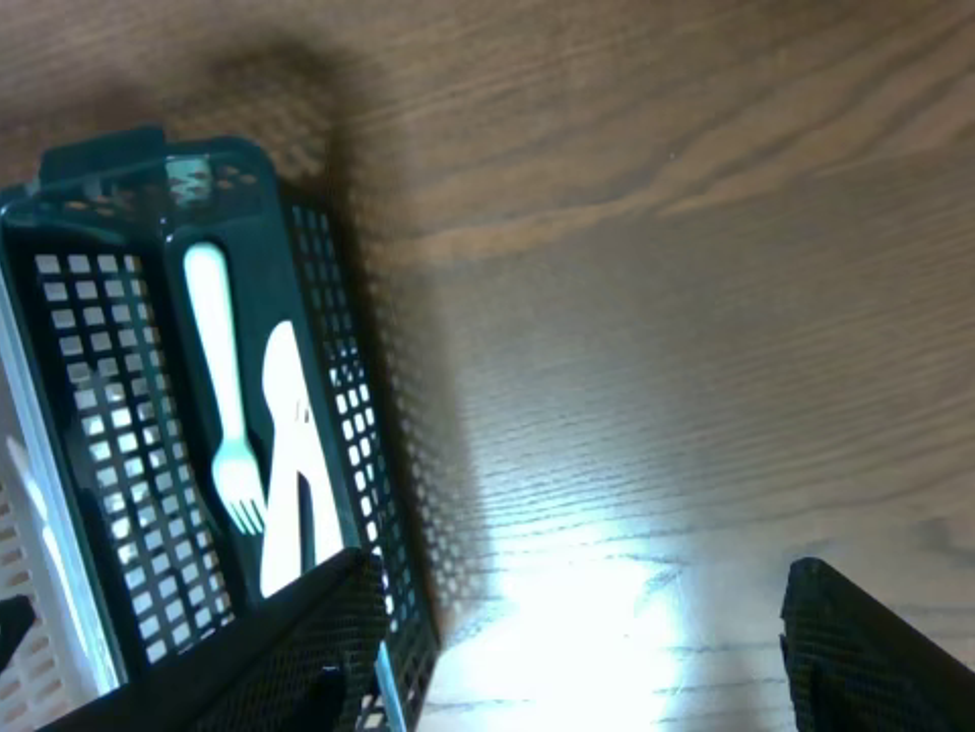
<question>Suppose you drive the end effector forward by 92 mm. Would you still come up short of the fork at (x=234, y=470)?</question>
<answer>yes</answer>
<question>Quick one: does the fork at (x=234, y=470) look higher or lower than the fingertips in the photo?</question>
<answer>higher</answer>
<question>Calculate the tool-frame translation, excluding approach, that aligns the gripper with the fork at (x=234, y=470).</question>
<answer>left 185 mm, then down 125 mm</answer>
